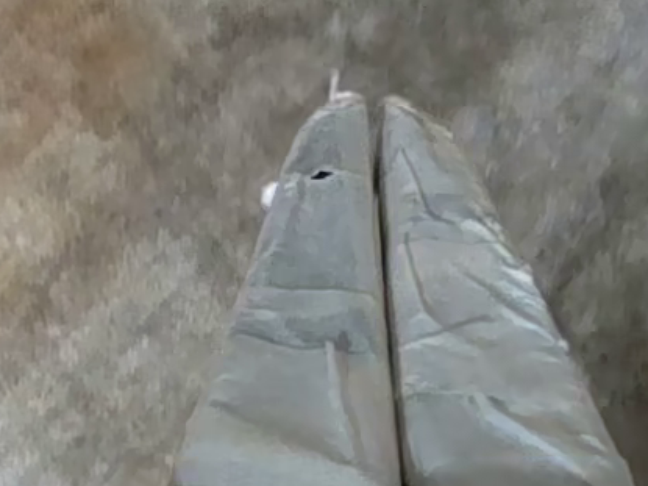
[INFO] viewer distance to pixel <551, 235>: 602mm
[INFO] direct distance pixel <555, 33>–pixel <551, 67>: 21mm
[INFO] 3D distance between pixel <172, 0> and pixel <188, 72>: 45mm
